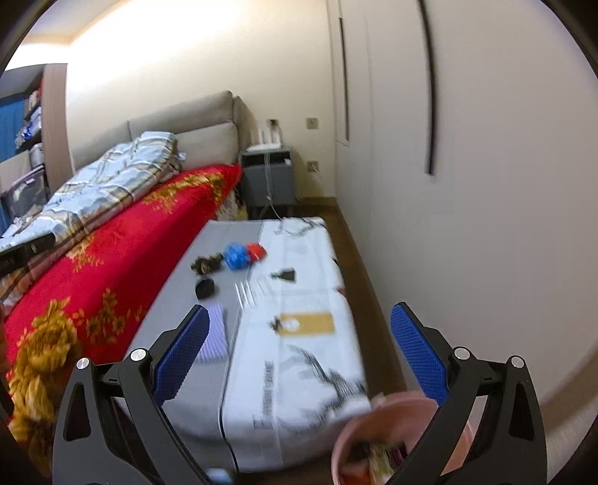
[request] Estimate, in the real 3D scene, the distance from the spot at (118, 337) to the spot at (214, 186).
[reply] 86.0 cm
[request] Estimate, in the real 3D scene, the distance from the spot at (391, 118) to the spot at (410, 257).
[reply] 40.6 cm
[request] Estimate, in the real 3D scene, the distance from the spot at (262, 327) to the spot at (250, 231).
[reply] 44.4 cm
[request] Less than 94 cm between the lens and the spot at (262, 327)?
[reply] yes
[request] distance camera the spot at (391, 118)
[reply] 56.1 cm
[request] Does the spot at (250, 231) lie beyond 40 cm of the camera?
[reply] yes
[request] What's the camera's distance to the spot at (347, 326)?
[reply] 42.6 cm
